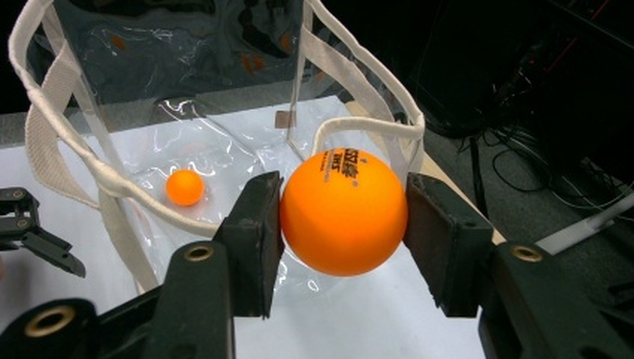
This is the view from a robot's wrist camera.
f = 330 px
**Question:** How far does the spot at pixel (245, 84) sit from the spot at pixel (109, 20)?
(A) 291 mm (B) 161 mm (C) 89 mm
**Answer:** (B)

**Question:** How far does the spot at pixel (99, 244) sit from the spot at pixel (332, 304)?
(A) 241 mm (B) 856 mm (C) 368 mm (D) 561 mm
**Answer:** (A)

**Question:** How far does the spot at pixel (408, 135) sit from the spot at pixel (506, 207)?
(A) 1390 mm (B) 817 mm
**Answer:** (A)

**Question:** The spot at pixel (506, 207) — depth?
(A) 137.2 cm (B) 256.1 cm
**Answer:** (A)

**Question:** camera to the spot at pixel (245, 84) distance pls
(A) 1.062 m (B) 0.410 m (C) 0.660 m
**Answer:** (B)

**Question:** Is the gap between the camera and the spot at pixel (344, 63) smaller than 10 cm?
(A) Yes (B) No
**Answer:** (B)

